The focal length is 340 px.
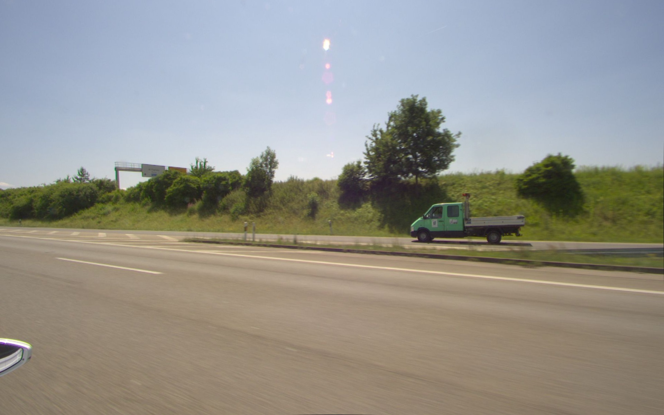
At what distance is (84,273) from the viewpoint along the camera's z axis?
8.53m

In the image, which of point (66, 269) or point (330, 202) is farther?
point (330, 202)

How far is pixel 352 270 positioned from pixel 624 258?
9.23 meters

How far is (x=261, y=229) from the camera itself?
3057 centimetres

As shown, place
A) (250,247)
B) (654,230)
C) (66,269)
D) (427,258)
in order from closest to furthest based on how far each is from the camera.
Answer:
(66,269)
(427,258)
(250,247)
(654,230)

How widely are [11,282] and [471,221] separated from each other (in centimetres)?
1761

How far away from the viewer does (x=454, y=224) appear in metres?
18.1

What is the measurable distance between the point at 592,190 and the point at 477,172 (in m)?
8.38

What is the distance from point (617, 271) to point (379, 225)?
18.7 metres

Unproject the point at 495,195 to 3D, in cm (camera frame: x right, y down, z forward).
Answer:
(1273, -136, 2651)

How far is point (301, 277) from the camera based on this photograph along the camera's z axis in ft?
26.7

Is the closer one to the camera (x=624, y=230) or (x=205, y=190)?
(x=624, y=230)

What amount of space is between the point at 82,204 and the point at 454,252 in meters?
58.9

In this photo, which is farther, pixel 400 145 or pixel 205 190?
pixel 205 190

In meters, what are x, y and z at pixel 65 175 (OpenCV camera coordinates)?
(-50.45, -6.87, 64.11)

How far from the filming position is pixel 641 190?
22517mm

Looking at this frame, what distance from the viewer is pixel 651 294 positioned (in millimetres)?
6529

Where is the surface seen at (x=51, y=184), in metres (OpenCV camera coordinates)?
(-45.74, -4.62, 55.20)

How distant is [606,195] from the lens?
22.9m

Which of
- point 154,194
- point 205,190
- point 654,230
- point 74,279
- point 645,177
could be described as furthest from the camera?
point 154,194

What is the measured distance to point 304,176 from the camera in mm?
38427

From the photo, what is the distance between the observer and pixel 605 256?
33.7 ft

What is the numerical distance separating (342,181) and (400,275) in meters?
24.0
